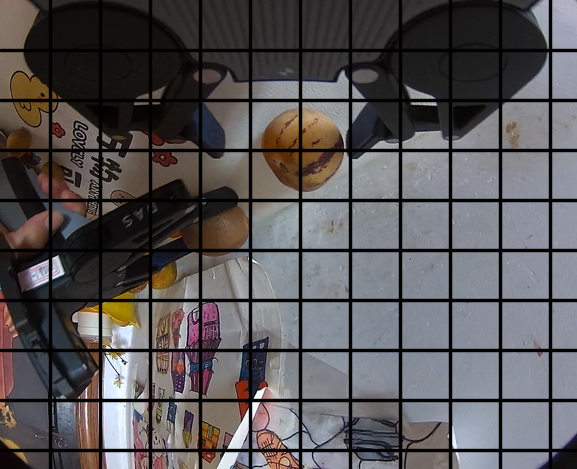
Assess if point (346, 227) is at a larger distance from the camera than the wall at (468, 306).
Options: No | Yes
Yes
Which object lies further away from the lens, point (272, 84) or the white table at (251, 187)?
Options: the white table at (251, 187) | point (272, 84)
the white table at (251, 187)
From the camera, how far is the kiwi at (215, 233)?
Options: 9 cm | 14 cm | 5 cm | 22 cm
22 cm
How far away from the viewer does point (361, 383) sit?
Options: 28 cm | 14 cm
14 cm
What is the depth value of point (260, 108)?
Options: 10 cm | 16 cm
16 cm
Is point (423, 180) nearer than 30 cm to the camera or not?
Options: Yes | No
Yes
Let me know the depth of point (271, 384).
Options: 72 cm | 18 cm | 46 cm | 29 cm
18 cm
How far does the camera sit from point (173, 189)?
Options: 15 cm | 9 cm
15 cm
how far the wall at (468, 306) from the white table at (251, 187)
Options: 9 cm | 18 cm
18 cm
